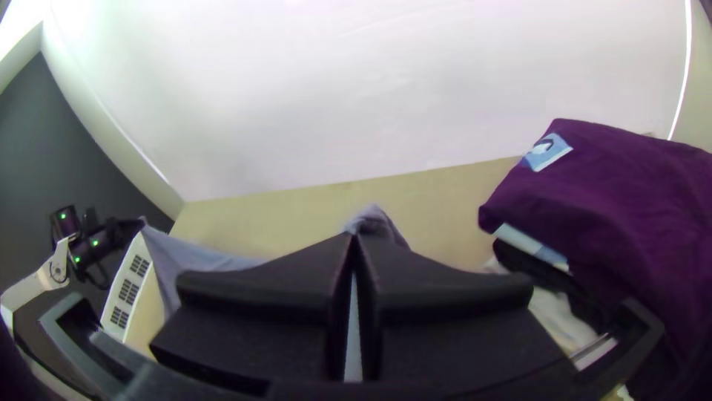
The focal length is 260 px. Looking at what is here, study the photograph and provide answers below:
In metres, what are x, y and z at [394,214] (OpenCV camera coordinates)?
(0.055, 0.065, 0.363)

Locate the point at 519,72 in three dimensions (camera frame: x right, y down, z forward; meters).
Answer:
(0.283, -0.170, 0.353)

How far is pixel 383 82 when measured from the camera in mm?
434

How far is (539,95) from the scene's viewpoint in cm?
36.9

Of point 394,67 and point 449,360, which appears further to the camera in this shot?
point 394,67

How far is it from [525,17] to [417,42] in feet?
0.634

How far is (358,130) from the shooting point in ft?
1.715

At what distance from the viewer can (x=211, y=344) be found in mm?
29

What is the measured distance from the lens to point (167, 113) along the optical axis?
0.593m

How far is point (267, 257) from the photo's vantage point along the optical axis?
0.402 m

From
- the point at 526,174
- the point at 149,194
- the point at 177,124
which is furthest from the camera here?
the point at 149,194

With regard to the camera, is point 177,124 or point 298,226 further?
point 177,124

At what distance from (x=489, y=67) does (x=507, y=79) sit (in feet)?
0.137

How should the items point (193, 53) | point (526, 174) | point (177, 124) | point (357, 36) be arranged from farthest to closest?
1. point (177, 124)
2. point (193, 53)
3. point (357, 36)
4. point (526, 174)

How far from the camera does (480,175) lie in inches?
13.48

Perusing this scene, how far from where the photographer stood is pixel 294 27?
0.381 meters

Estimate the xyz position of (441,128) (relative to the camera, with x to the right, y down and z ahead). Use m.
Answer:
(0.166, -0.082, 0.474)

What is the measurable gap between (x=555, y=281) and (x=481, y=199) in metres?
0.180

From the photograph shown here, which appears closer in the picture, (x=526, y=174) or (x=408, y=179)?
(x=526, y=174)

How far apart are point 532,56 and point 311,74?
1.316 ft

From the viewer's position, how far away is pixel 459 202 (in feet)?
1.083

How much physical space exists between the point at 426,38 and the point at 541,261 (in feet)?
1.158

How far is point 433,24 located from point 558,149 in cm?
27.5
